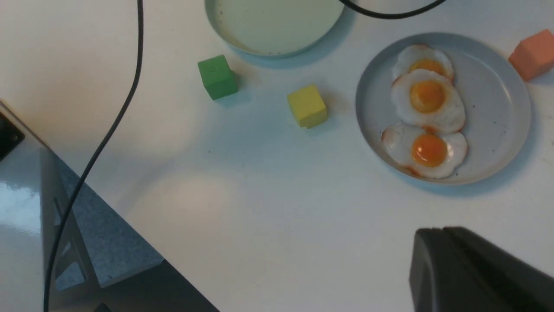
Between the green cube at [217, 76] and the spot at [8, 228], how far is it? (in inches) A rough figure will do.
The estimated distance from the green cube at [217, 76] to the spot at [8, 228] is 12 inches.
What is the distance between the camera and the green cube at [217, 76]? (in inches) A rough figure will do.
The green cube at [217, 76] sits 19 inches from the camera.
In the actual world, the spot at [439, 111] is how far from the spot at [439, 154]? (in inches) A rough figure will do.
The spot at [439, 111] and the spot at [439, 154] sit about 2 inches from each other.
